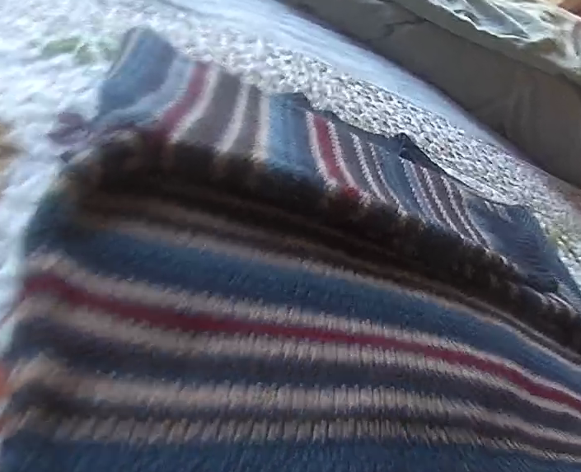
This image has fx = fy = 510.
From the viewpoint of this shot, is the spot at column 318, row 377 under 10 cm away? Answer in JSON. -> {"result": false}
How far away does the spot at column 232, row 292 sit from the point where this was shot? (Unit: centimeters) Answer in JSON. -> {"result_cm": 24.6}
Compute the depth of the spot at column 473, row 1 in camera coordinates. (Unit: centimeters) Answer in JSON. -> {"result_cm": 86.0}
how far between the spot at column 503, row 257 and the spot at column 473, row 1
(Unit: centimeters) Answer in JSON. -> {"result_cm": 68.6}
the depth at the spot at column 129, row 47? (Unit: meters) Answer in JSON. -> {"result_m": 0.381}
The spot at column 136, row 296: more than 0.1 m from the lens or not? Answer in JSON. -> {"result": true}
